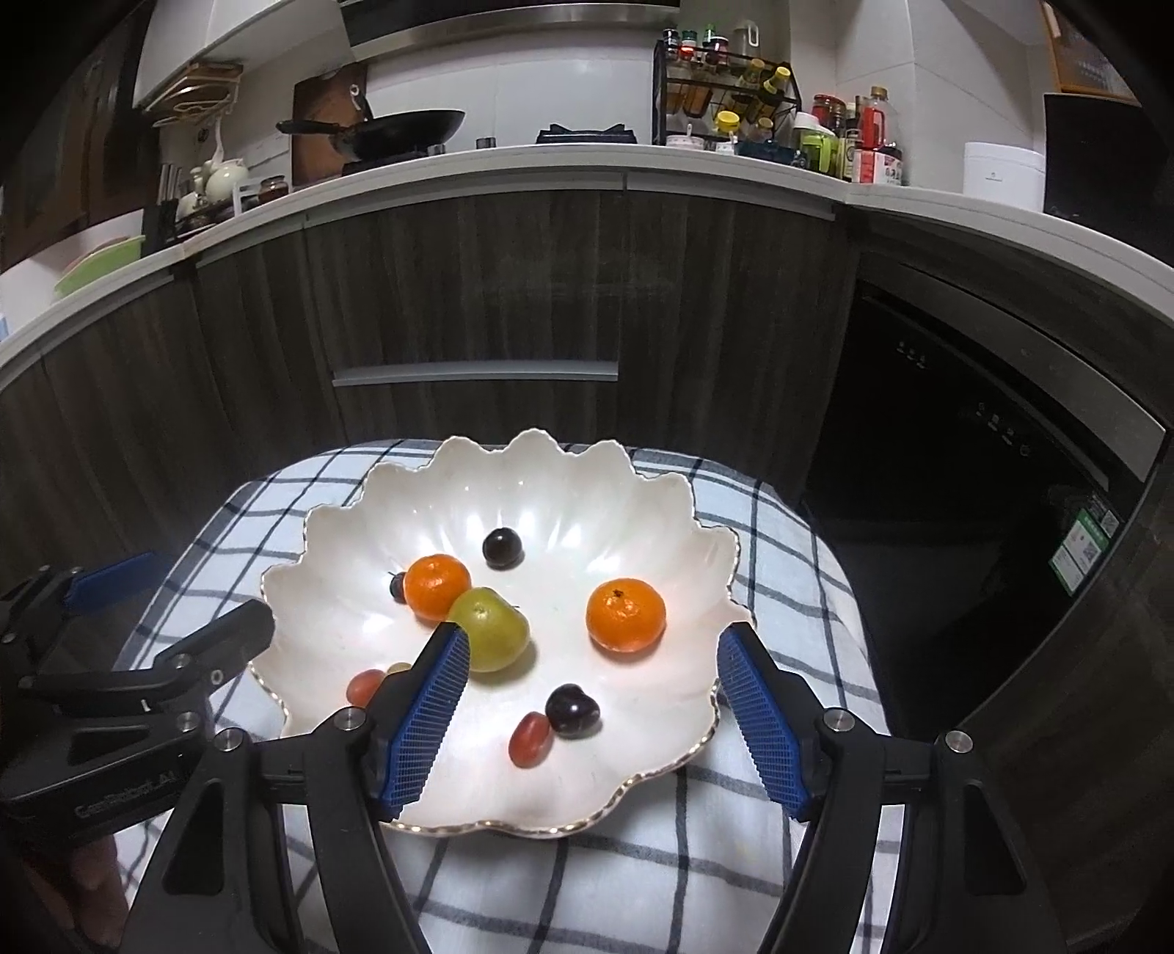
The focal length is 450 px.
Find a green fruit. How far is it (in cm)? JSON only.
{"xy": [491, 630], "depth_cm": 22.6}
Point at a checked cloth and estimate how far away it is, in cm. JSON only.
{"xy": [771, 529], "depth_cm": 34.7}
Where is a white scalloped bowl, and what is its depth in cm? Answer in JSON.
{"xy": [557, 483], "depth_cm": 33.6}
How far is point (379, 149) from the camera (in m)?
0.664
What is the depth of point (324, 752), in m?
0.062
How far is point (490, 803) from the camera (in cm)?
17.2
